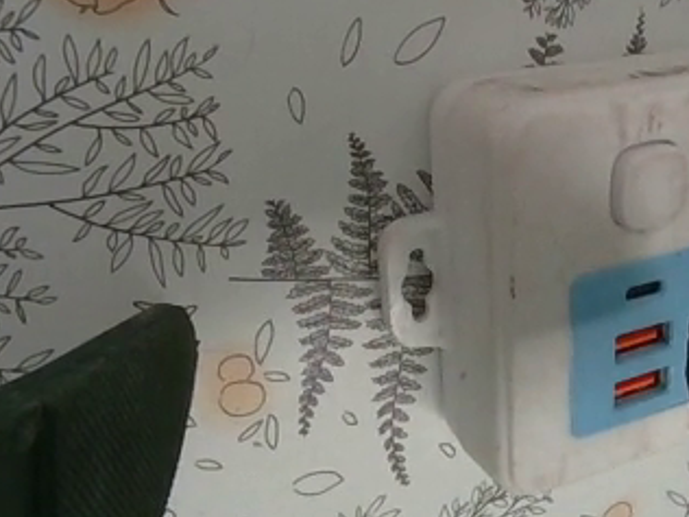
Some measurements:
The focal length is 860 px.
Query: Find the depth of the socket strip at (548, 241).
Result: 5.8in
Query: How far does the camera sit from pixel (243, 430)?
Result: 6.8in
